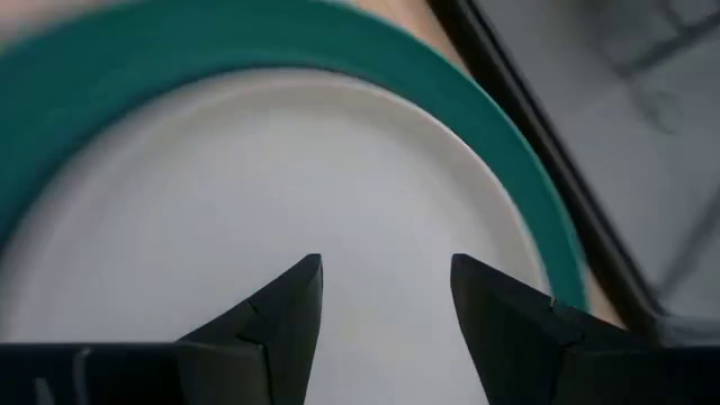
Q1. In a horizontally flipped, selfie-style version of this photo, is the large teal plate @ (x=91, y=69) on the right or left?
A1. right

Q2. Looking at a transparency of this image from its reverse side, is the large teal plate @ (x=91, y=69) to the left or right?
A2. right

